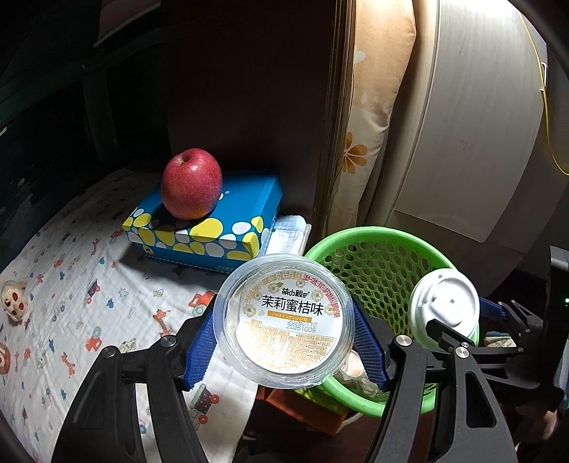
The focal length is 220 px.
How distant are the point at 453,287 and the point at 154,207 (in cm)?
41.4

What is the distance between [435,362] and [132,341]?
33.5 cm

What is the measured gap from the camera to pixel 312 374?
87mm

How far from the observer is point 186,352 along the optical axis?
0.071 meters

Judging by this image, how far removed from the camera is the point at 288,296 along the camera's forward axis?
0.372 ft

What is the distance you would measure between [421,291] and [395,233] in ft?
0.476

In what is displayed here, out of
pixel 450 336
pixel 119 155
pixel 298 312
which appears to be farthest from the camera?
pixel 119 155

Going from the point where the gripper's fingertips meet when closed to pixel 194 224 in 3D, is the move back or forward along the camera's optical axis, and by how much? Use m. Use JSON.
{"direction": "forward", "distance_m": 0.136}

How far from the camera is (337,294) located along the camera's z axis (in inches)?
4.33

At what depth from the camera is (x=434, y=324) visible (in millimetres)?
151

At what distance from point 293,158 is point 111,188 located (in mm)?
592

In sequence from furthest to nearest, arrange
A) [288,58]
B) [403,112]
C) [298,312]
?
[403,112] > [288,58] > [298,312]

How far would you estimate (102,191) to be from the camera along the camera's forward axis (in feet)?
1.640

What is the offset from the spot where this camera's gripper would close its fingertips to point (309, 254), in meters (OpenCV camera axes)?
(0.032, -0.020, 0.145)

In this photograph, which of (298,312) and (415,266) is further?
(415,266)

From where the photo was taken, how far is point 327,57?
203mm

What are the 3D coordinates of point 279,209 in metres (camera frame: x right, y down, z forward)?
(-0.008, -0.059, 0.401)

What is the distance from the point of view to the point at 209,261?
0.295 meters

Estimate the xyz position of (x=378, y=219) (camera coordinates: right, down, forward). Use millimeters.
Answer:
(331, -78, 718)

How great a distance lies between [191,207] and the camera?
0.245m

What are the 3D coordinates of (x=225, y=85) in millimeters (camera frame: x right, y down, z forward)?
(-89, -240, 264)

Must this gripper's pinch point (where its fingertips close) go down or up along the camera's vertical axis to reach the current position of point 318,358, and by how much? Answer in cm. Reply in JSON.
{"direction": "down", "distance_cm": 1.9}

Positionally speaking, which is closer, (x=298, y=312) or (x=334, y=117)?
(x=298, y=312)

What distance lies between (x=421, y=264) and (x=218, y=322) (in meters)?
0.335

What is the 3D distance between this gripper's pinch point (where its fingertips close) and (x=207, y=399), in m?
0.178

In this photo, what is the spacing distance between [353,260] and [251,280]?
261 mm

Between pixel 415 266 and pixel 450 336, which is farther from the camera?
pixel 415 266
